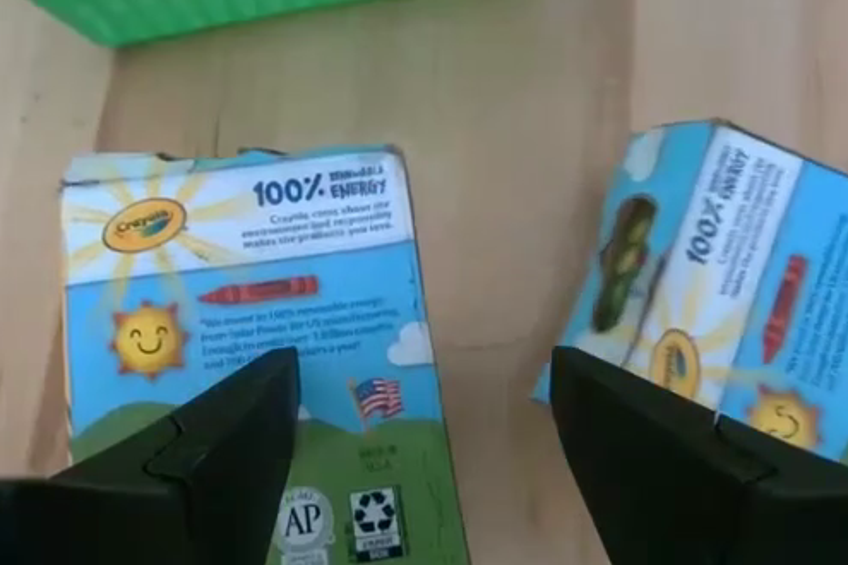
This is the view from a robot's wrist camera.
Sideways, where's the blue-and-yellow crayon box @ 747,302 compared to the fingertips? -> right by 6.6 cm
How far do I need to slide sideways to line up with the green basket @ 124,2? -> left by 6.9 cm
How much higher or lower than the tool line is the green basket, as seen by the wrist camera? -> up by 7.2 cm
Does pointing the jaws straight at the blue-and-yellow crayon box @ 747,302 require an upward or a downward shift in the gripper camera image? -> up
How far in the gripper's pointing direction does the green basket lie beyond the fingertips? -> 4.5 cm
Along the direction of approach, how far does the blue-and-yellow crayon box @ 747,302 lie ahead of the tips? -> 0.8 cm
